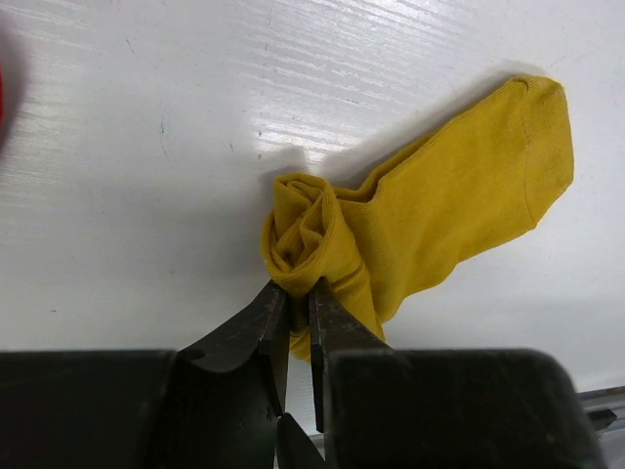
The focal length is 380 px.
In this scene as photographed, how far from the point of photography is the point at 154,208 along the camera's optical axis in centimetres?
13.3

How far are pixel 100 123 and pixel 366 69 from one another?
8.7 centimetres

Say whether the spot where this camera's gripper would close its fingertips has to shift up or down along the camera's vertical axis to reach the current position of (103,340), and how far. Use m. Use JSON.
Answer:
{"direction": "down", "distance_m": 0.026}

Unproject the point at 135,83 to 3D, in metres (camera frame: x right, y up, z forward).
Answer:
(-0.052, 0.046, 0.110)

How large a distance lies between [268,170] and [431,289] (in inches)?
4.72

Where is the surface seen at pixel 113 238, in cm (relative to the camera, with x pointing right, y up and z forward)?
(-7.1, 0.0, 13.4)

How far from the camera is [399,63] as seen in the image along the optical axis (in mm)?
132

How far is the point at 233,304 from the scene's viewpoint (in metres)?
0.17

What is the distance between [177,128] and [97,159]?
2.6 cm

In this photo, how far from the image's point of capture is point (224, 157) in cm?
13.1

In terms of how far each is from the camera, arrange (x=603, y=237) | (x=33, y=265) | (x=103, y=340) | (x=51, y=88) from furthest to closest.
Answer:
(x=603, y=237), (x=103, y=340), (x=33, y=265), (x=51, y=88)

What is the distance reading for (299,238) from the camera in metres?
0.14

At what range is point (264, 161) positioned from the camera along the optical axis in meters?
0.14

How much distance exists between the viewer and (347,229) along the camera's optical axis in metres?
0.15

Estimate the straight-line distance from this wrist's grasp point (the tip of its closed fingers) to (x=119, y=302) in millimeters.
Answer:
72

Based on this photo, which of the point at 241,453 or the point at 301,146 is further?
the point at 301,146

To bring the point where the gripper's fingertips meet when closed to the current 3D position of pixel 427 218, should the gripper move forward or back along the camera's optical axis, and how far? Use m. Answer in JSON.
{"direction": "forward", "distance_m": 0.019}

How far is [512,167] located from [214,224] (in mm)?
129

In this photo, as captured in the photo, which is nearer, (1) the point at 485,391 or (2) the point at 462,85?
(1) the point at 485,391

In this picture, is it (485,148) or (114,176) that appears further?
(485,148)

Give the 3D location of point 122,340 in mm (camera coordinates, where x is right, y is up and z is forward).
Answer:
(-82, -43, 161)

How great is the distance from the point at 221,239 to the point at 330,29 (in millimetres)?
83

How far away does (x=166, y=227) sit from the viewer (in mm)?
138

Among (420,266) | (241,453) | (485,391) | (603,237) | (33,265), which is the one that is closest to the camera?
(485,391)

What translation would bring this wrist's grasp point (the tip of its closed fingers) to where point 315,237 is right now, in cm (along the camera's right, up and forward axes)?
(0.6, 1.7, -1.3)

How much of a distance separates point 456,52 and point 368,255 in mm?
84

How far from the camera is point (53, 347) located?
5.96 inches
